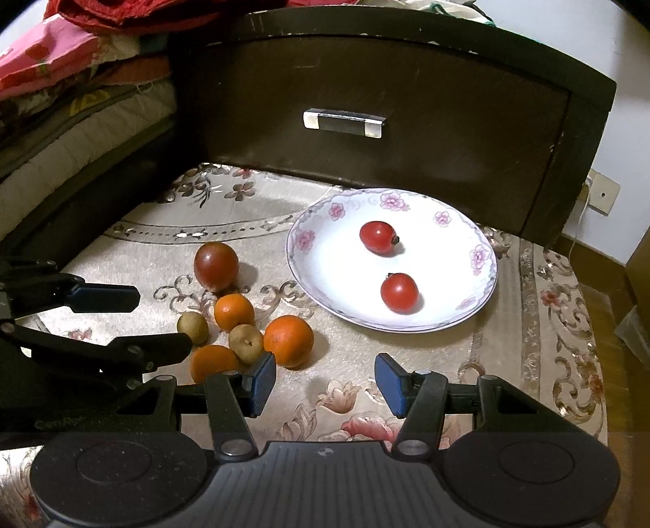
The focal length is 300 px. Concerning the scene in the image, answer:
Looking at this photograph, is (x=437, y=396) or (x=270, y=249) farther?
(x=270, y=249)

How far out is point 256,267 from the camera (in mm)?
272

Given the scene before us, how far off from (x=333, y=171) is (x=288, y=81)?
0.126 meters

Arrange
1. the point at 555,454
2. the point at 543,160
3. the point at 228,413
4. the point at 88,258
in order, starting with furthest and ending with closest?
the point at 88,258
the point at 543,160
the point at 228,413
the point at 555,454

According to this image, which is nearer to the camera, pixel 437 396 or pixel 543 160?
pixel 437 396

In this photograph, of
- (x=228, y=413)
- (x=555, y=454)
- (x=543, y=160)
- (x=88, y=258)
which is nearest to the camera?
(x=555, y=454)

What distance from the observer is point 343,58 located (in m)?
0.242

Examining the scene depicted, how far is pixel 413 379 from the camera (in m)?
0.100

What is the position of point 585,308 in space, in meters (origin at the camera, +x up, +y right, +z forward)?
(-0.023, 0.268, 0.228)

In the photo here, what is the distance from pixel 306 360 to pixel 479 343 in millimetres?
134

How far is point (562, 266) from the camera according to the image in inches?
10.43

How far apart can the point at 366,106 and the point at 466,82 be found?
0.358ft

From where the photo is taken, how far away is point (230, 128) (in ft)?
1.174

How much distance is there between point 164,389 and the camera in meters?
0.076

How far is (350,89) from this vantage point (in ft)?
0.875

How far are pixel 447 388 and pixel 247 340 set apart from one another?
0.472 feet

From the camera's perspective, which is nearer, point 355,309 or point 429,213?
point 355,309

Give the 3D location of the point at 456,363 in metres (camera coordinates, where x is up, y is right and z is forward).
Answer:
(-0.056, 0.094, 0.202)

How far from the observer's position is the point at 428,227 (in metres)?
0.289

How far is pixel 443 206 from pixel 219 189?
278 mm

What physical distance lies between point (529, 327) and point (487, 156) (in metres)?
0.173

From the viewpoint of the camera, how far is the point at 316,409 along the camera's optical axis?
0.183 m

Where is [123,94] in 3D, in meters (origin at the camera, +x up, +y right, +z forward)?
(0.259, -0.275, 0.272)
